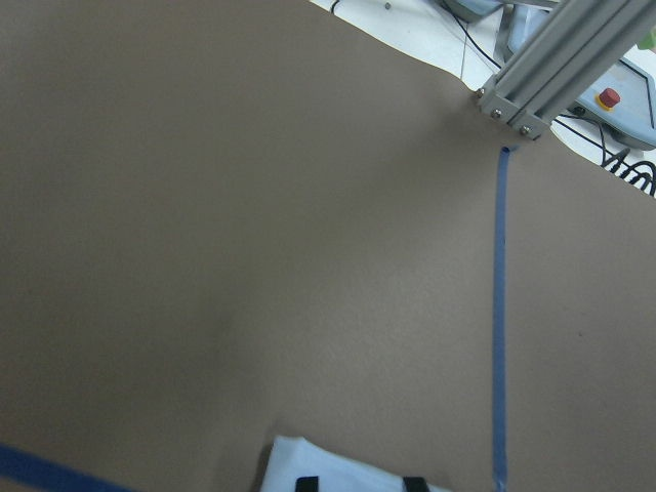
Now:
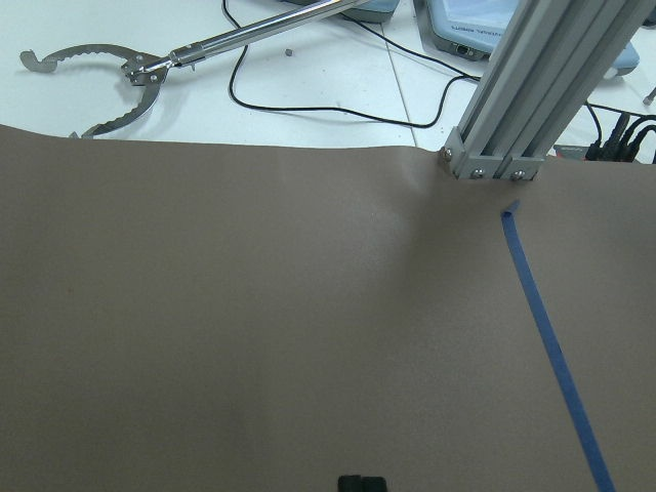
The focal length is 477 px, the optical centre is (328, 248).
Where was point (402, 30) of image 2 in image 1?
[483, 35]
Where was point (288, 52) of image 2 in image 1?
[387, 6]
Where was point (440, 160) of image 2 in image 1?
[473, 96]
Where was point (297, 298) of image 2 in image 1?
[336, 117]
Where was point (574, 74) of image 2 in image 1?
[592, 53]
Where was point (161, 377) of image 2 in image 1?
[229, 109]
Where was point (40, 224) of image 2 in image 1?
out of view
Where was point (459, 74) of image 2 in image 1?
hidden
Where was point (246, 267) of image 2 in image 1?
[309, 83]
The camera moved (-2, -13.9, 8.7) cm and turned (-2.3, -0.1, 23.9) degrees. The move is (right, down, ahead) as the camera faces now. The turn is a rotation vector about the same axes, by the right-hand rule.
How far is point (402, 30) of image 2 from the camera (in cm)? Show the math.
Same point in image 1: (483, 35)
Lens distortion: small
Corrected for the turn = (483, 35) rotated by (2.3, 0.1, -23.9) degrees = (381, -34)
Parallax in y = -34 - 30 = -64 px
Pixels from centre = -34 - 248 = -282 px
Depth = (focal length * move down - pixels from centre * move ahead) / parallax = (477 * (-13.9) - (-282) * 8.7) / (-64) = (-6630.3 - (-2453.4)) / (-64) = -4176.9 / (-64) = 65.3 cm
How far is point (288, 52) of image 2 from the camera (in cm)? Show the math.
Same point in image 1: (387, 6)
Lens distortion: small
Corrected for the turn = (387, 6) rotated by (2.3, 0.1, -23.9) degrees = (280, -22)
Parallax in y = -22 - 52 = -74 px
Pixels from centre = -22 - 248 = -270 px
Depth = (focal length * move down - pixels from centre * move ahead) / parallax = (477 * (-13.9) - (-270) * 8.7) / (-74) = (-6630.3 - (-2349)) / (-74) = -4281.3 / (-74) = 57.9 cm
